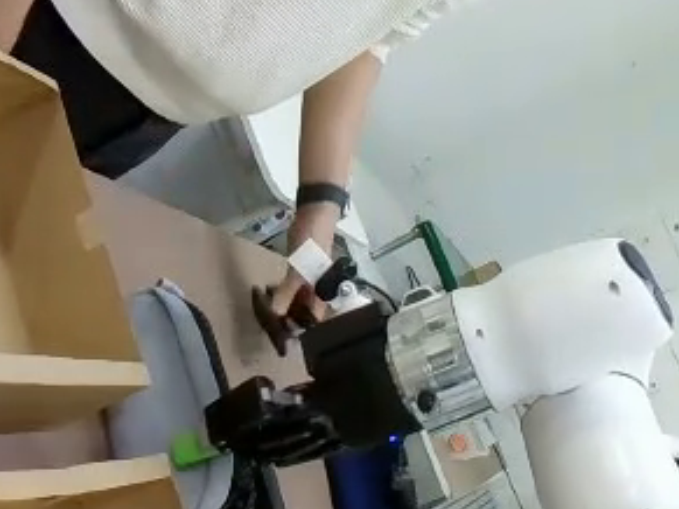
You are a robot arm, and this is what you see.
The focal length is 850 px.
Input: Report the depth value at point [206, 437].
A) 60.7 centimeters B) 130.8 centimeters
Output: A)
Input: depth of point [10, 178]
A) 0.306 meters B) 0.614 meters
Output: B)
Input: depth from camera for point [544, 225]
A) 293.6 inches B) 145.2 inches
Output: B)
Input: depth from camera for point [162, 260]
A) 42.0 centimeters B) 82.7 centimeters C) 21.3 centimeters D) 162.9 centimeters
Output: B)
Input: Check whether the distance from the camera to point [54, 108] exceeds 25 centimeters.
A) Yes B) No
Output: A)
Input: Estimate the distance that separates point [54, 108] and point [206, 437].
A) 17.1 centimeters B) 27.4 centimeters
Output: B)
